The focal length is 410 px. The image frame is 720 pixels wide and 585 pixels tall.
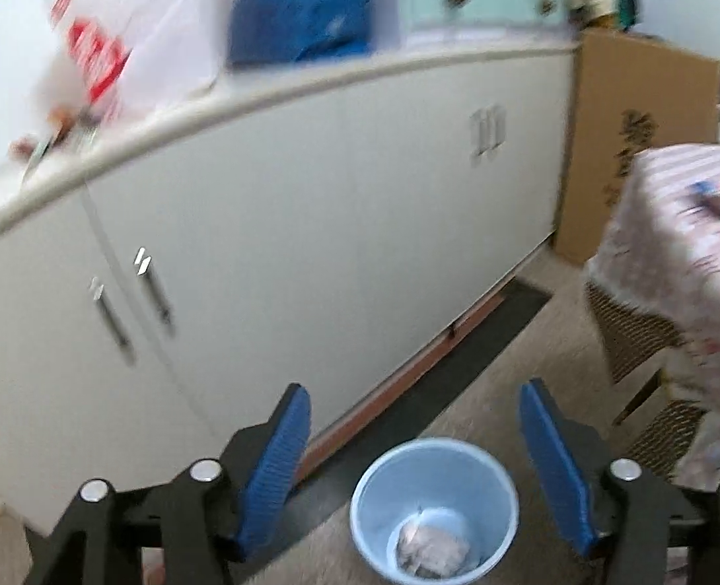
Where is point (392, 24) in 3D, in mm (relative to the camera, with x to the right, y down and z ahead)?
(49, -541, 691)

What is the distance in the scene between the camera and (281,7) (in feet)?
1.938

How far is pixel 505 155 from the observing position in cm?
91.2

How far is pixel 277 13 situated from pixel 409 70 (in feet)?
0.897

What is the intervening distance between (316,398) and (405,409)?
27.6 cm

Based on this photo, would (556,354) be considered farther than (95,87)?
Yes

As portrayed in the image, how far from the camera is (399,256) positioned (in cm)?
80.0

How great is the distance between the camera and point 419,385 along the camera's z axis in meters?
1.033

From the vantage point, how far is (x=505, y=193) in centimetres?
98.9

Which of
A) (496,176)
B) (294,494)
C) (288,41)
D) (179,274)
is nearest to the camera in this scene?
(179,274)

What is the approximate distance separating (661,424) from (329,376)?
605 millimetres

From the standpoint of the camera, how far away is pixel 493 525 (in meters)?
0.591

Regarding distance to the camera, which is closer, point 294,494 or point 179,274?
point 179,274

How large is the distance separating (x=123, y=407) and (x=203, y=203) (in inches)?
12.32

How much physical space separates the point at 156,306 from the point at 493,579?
0.756 meters

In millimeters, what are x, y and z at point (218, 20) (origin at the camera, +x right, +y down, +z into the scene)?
(-348, -615, 743)

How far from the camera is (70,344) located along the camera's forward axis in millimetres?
415

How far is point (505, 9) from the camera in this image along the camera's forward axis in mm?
809

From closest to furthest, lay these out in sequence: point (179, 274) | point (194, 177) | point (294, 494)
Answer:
point (194, 177) < point (179, 274) < point (294, 494)

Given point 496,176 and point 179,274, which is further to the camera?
point 496,176

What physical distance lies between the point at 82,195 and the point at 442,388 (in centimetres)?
90.2

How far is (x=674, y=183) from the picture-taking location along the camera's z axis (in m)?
0.312

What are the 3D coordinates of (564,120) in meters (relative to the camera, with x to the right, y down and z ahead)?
(0.615, -0.534, 1.056)
